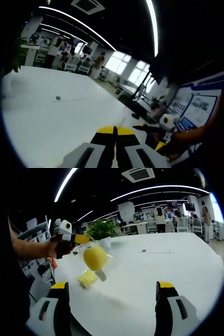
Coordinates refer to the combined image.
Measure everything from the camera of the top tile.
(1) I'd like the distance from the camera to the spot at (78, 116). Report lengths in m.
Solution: About 0.358 m from the camera.
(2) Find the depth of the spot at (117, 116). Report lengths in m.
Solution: Roughly 0.574 m from the viewpoint.
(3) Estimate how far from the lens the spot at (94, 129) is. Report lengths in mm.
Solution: Roughly 341 mm from the viewpoint.
